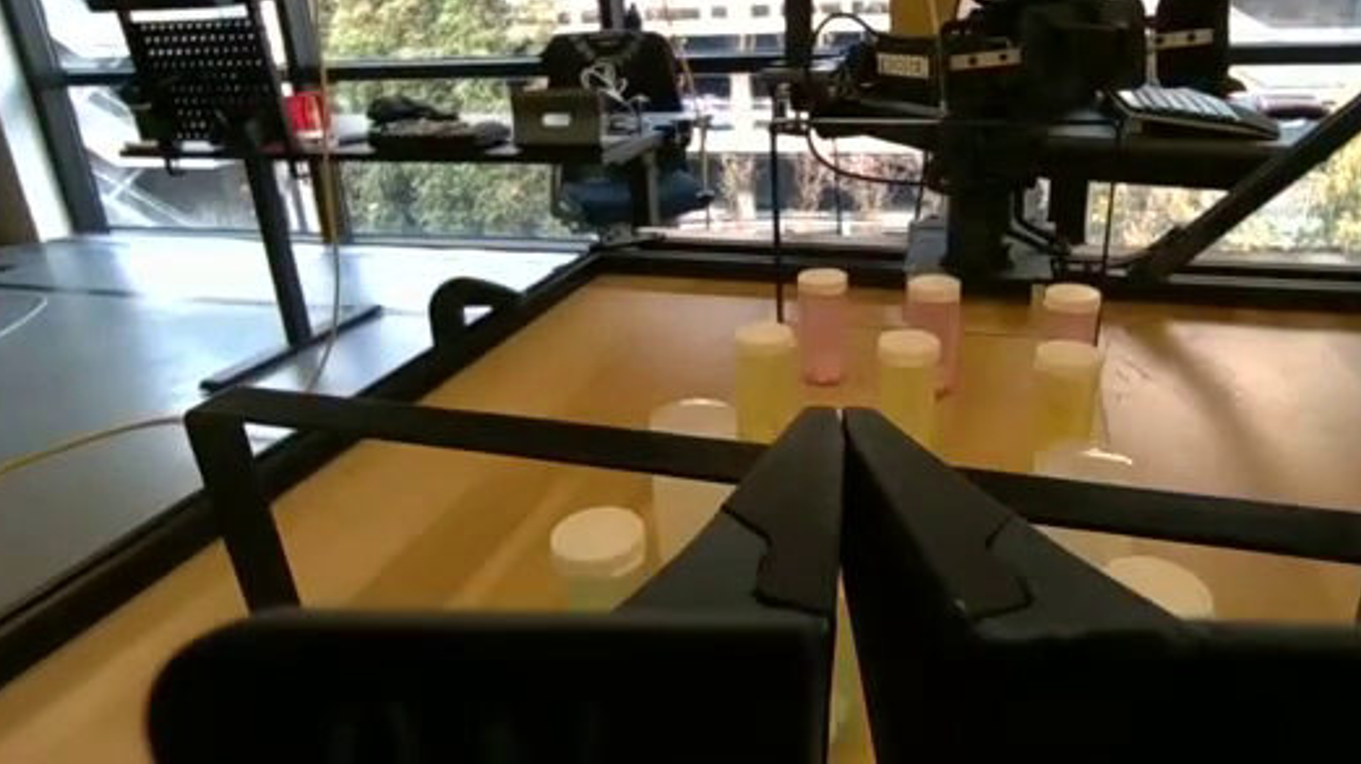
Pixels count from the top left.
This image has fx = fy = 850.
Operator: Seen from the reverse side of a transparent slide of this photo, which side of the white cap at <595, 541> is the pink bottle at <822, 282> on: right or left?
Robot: Left.
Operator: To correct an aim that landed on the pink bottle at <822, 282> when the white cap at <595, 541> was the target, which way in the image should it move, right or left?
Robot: Left.
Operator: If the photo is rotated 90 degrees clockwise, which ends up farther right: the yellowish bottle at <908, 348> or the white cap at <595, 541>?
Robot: The yellowish bottle.
